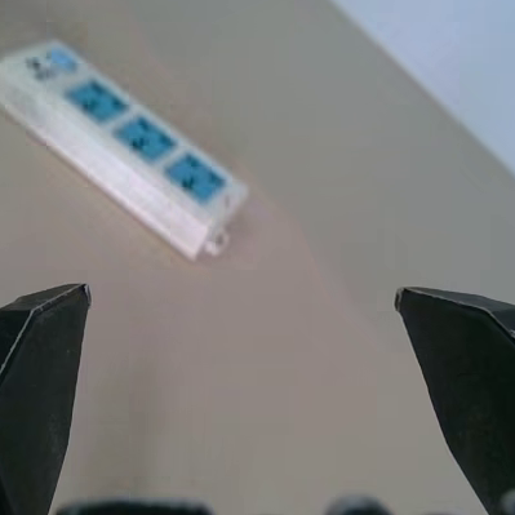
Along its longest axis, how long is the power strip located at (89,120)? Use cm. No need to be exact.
Roughly 16 cm.

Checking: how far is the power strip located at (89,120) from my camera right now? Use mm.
Looks like 292 mm.

